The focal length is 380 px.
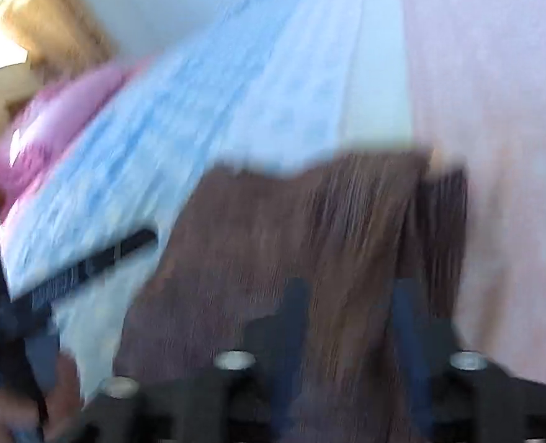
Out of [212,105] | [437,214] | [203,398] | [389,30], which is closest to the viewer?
[203,398]

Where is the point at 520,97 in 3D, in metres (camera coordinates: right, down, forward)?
(0.191, -0.096, 0.240)

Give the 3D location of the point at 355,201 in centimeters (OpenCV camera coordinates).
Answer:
(4.2, -1.0, 19.2)

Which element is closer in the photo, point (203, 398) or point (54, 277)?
point (203, 398)

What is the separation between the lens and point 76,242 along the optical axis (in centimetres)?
53.2

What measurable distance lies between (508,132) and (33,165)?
4.372 ft

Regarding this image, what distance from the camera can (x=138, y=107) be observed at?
856mm

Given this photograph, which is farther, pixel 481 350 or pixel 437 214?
pixel 437 214

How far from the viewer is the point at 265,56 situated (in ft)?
1.981

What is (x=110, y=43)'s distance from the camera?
180.8cm

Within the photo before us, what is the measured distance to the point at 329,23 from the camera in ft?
1.856

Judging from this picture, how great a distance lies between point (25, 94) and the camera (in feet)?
4.431

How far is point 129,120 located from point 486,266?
810 millimetres

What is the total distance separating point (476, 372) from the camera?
0.202 ft

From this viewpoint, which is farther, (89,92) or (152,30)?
(152,30)

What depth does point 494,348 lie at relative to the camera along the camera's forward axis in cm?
14.9

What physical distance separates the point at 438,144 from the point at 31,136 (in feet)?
4.251

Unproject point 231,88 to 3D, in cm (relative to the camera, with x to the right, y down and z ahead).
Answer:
(-7.1, -20.5, 57.1)

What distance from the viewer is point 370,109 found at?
0.338 meters

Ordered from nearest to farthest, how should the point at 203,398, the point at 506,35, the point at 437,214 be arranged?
1. the point at 203,398
2. the point at 437,214
3. the point at 506,35

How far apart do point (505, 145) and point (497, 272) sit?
0.103 meters

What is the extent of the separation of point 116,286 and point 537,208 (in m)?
0.372
